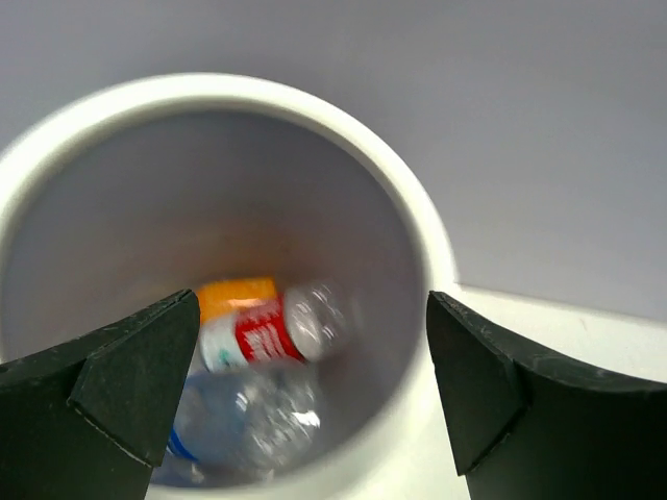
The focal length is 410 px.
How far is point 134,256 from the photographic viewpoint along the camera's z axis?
1.114ft

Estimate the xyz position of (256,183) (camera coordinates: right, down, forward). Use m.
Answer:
(-0.056, -0.058, 0.337)

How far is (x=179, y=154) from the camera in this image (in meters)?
0.29

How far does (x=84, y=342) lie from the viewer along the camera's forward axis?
9.4 centimetres

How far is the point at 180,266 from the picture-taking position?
15.66 inches

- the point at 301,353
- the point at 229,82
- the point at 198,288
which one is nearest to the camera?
the point at 229,82

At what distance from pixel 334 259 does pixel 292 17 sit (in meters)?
0.19

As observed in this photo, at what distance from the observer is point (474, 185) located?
39.4 cm

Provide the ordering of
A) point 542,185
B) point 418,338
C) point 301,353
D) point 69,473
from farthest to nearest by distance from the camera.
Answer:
point 542,185
point 301,353
point 418,338
point 69,473

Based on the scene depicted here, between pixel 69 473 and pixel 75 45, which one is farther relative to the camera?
pixel 75 45

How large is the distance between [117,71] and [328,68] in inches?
6.56

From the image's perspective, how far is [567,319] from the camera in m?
0.57

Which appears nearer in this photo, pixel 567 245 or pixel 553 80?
pixel 553 80

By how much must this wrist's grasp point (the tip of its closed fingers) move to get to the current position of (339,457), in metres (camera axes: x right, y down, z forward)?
(0.011, 0.075, 0.033)

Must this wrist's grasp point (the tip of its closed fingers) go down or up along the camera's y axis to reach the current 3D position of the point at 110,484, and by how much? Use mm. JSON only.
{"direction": "down", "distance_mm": 35}

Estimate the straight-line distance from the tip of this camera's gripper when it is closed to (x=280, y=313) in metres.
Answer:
0.20

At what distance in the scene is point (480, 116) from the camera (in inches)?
12.77

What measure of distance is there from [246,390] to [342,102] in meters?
0.24

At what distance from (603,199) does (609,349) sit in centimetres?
28.1

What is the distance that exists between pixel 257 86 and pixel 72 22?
0.15 m

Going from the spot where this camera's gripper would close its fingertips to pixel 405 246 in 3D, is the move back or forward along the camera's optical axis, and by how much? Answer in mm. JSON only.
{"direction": "forward", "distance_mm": 115}

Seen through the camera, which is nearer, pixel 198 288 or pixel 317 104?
pixel 317 104

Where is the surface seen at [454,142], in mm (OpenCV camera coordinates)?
(111, -96, 349)

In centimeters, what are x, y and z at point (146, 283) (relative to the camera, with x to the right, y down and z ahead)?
(-16.4, 2.7, 37.4)

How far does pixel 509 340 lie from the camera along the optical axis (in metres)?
0.10

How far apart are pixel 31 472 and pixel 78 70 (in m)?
0.34

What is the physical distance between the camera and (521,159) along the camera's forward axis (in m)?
0.36
